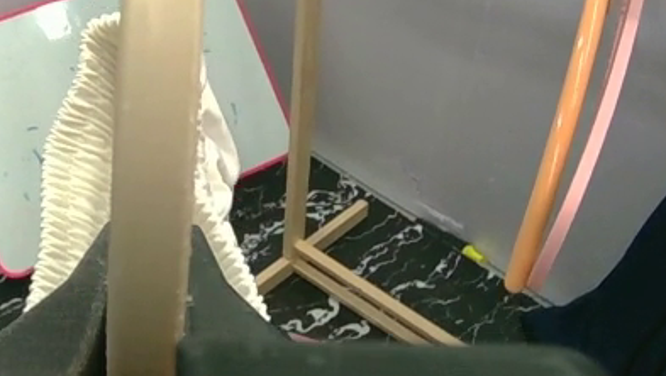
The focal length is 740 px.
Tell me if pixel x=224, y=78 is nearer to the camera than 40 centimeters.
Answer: No
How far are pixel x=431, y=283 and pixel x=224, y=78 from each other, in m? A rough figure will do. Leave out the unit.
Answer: 0.36
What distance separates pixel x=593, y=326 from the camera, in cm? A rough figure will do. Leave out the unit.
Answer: 81
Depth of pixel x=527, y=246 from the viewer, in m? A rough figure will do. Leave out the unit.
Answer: 0.40
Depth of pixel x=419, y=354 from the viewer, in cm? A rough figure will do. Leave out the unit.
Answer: 4
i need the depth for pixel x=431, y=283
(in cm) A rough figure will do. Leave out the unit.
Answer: 89
